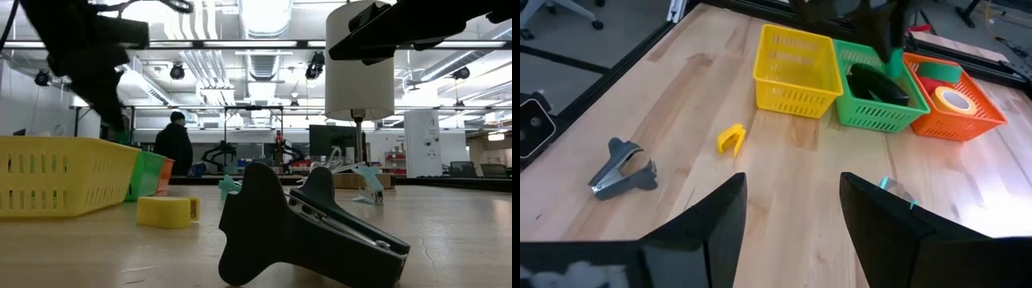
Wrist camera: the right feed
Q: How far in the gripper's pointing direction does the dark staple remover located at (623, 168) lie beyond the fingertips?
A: Still 13 centimeters.
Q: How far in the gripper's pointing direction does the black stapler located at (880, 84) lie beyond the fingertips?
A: Still 28 centimeters.
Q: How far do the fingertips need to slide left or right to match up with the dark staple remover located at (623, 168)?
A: 16 centimeters to the left, approximately.
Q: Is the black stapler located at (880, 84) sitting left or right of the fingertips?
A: Right!
